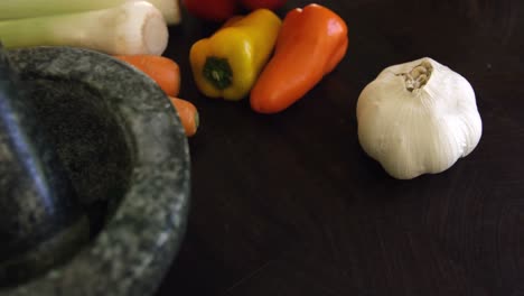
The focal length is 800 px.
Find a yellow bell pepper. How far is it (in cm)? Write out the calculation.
Pixel: (234, 55)
Edge pixels: (200, 91), (274, 14)
Size in the image = sqrt((274 - 200)**2 + (91 - 14)**2) = 107 px
True size ~ 6.3 cm
Depth = focal length * true size / size in the image = 800 * 6.3 / 107 = 47.1 cm
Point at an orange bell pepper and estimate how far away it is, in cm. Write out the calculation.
Pixel: (300, 57)
Edge pixels: (260, 112), (334, 12)
Size in the image = sqrt((334 - 260)**2 + (112 - 12)**2) = 124 px
True size ~ 7.3 cm
Depth = focal length * true size / size in the image = 800 * 7.3 / 124 = 47.1 cm
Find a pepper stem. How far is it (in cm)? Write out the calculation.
Pixel: (217, 72)
Edge pixels: (207, 57), (227, 86)
Size in the image = sqrt((227 - 207)**2 + (86 - 57)**2) = 35 px
True size ~ 2.1 cm
Depth = focal length * true size / size in the image = 800 * 2.1 / 35 = 48.0 cm
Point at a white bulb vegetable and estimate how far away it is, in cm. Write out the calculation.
Pixel: (418, 118)
Edge pixels: (358, 128), (477, 109)
Size in the image = sqrt((477 - 358)**2 + (128 - 109)**2) = 121 px
True size ~ 6.3 cm
Depth = focal length * true size / size in the image = 800 * 6.3 / 121 = 41.7 cm
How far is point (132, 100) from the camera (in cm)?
33.9
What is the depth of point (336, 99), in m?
0.467
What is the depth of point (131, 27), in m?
0.474
